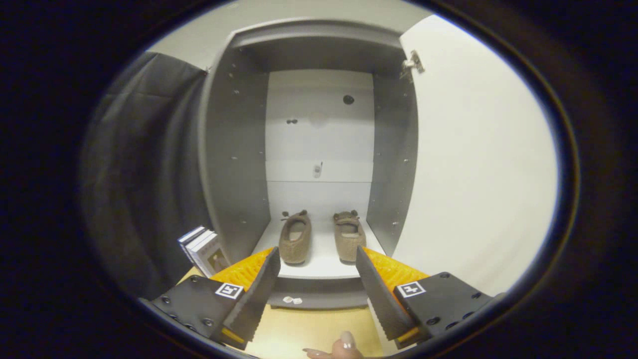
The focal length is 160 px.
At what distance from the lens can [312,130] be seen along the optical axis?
0.477 metres

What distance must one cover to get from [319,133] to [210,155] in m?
0.343

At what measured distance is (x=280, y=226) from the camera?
0.503 m

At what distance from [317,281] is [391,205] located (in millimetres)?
379

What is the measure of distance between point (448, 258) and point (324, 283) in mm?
439

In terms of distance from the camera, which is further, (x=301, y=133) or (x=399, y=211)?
(x=301, y=133)

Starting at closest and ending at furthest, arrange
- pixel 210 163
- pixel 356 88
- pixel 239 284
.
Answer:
pixel 239 284, pixel 210 163, pixel 356 88

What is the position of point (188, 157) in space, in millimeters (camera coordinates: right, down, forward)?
(-662, -159, 586)

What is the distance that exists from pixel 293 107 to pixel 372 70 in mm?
306

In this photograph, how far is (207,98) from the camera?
0.567 ft

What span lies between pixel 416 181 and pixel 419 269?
6.83 inches

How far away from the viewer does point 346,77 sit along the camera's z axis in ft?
1.388

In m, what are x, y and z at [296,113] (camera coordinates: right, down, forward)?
(-0.084, -0.259, 0.458)

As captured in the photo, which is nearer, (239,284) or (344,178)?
(239,284)

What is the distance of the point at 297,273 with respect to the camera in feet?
0.977

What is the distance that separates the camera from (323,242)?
427 millimetres

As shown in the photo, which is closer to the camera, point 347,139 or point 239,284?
point 239,284

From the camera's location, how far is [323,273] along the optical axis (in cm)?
29.9

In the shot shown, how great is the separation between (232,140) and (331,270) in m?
0.373

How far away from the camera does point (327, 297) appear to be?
0.389 meters

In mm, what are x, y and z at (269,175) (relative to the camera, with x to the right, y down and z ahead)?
(-173, -38, 509)

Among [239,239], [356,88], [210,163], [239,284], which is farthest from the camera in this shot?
[356,88]

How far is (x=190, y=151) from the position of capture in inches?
23.12
